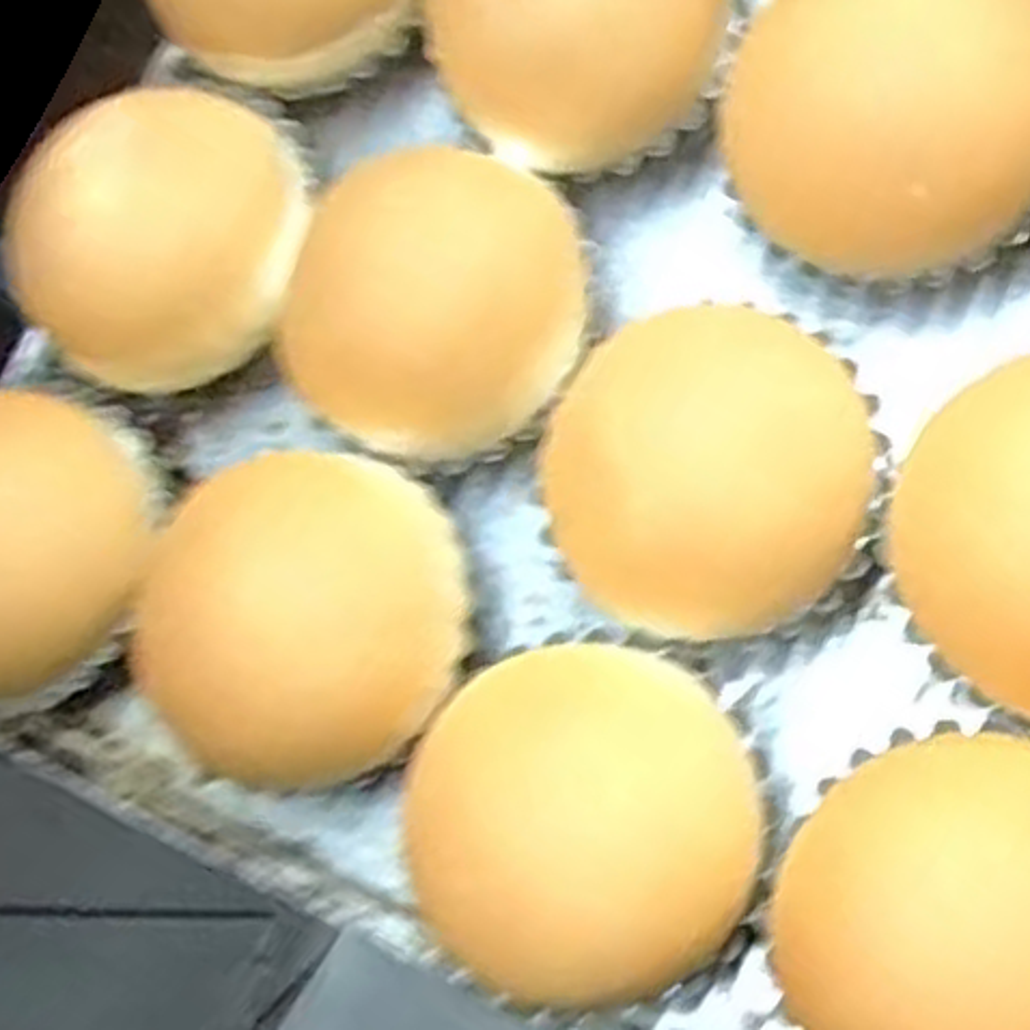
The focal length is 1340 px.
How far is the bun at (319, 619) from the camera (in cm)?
36.8
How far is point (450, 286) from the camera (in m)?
0.353
